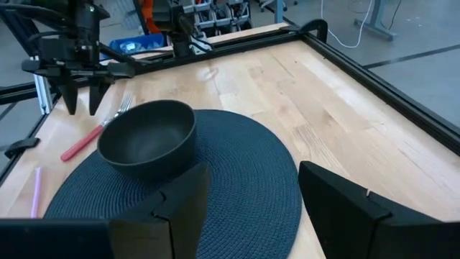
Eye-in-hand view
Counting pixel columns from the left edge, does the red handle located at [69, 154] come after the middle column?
no
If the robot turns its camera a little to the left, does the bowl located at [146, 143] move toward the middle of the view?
yes
